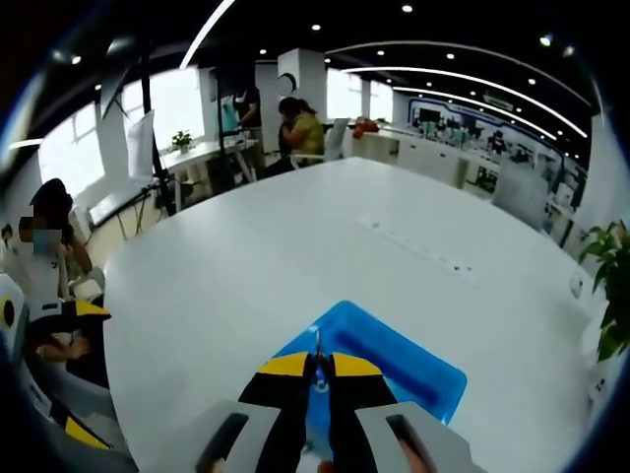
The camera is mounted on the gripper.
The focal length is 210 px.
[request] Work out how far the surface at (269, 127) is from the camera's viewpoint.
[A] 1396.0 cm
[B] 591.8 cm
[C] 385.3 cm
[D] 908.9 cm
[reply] [C]
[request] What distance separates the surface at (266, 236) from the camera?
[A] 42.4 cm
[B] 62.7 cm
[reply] [A]
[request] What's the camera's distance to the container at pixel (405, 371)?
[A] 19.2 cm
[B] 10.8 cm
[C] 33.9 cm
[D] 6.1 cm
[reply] [A]
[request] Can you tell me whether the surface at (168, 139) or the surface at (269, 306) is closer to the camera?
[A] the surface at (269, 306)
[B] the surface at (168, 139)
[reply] [A]
